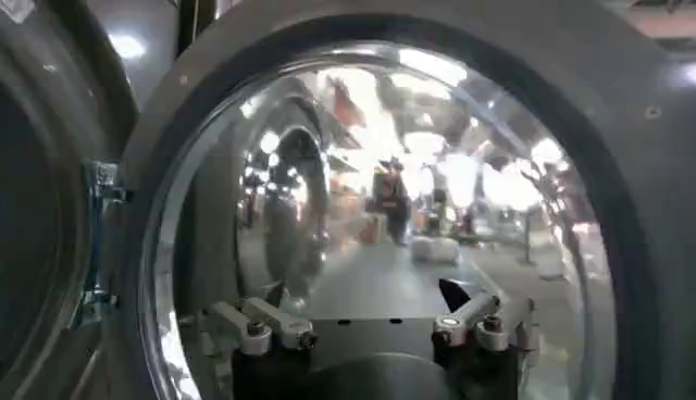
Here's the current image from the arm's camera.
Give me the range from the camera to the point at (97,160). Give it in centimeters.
36.2cm
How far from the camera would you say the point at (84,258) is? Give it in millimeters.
364mm
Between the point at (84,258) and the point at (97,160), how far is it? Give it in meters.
0.101m
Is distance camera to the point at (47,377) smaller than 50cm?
yes
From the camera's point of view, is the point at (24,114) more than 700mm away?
no
